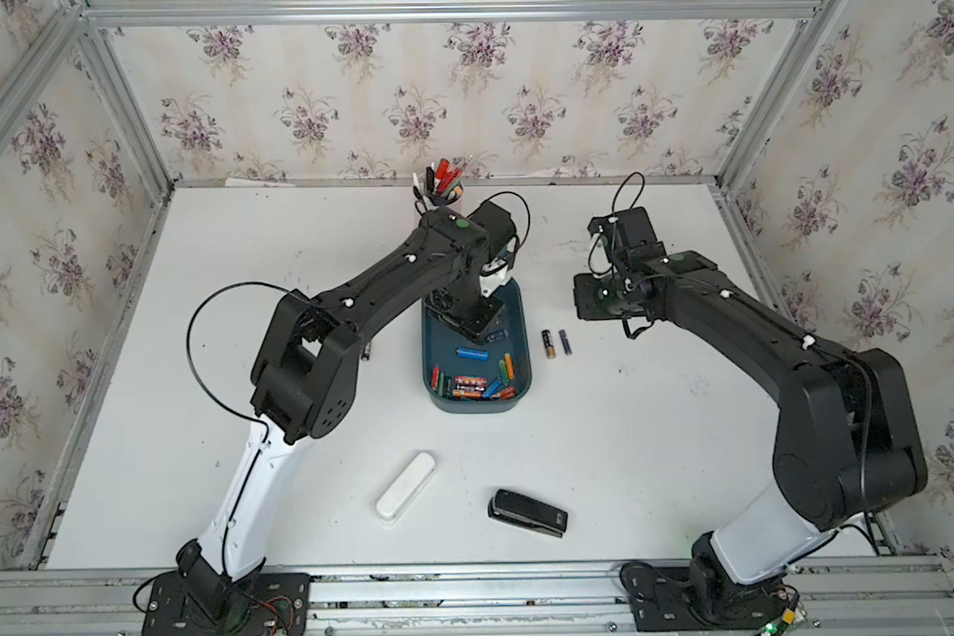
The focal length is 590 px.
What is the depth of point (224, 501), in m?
0.63
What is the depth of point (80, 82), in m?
1.00
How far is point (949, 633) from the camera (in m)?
0.73
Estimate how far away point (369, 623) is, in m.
0.74
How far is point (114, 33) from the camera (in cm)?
100.2
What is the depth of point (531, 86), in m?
1.11
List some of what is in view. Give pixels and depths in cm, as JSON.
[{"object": "white rectangular case", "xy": [417, 472], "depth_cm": 82.7}, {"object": "black stapler", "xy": [506, 505], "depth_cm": 79.7}]
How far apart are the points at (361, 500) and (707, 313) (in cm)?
53.4
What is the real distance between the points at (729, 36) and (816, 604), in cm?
86.8
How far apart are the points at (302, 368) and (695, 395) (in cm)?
66.9
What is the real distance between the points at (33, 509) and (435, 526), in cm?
58.1
